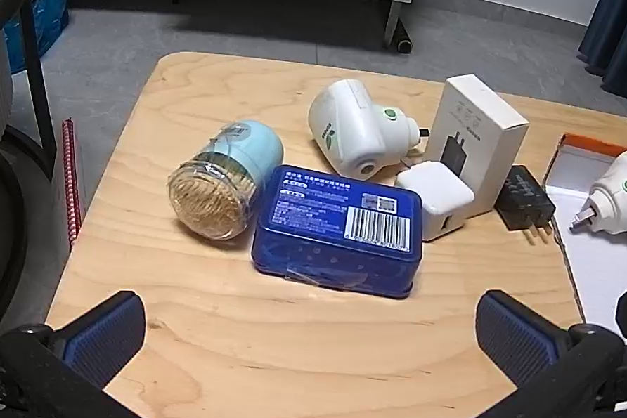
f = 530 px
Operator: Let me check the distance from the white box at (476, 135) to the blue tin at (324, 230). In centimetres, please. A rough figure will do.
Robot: I'd say 11 centimetres.
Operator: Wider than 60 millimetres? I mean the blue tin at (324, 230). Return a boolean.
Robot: True
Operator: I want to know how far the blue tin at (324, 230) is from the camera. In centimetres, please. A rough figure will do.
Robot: It's 26 centimetres away.
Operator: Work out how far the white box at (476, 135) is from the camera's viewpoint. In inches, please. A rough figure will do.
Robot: 12 inches or so.
